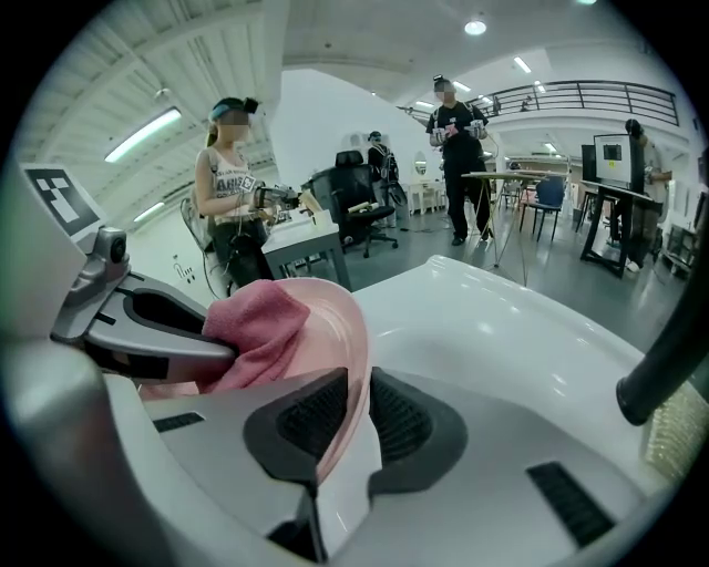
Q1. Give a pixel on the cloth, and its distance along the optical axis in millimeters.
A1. (x=258, y=330), 124 mm

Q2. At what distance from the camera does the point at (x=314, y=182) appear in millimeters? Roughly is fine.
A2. 2071 mm.

